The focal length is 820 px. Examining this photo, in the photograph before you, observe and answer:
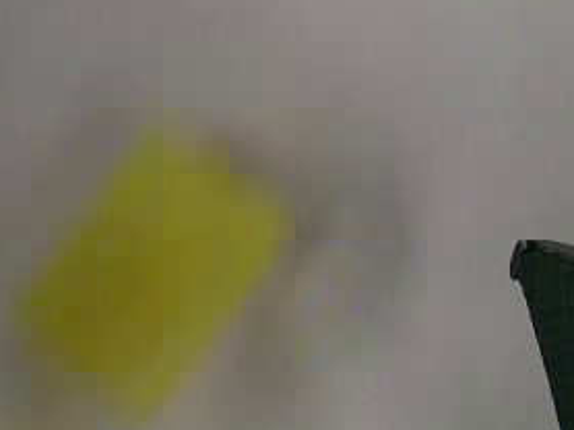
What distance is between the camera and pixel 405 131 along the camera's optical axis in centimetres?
12.7

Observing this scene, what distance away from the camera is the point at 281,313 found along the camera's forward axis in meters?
0.120

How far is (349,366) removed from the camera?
120 mm

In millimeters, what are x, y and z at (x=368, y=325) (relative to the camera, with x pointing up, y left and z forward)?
(-16, -11, 121)

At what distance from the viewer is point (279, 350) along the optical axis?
11.9 centimetres

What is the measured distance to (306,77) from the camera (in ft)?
0.416

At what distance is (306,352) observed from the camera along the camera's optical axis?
0.393 ft

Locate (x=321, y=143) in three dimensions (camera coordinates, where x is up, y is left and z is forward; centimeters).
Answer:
(1.1, -0.5, 12.6)

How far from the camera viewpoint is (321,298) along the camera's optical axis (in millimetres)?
121

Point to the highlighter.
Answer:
(153, 265)

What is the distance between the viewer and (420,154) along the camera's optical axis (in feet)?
0.414
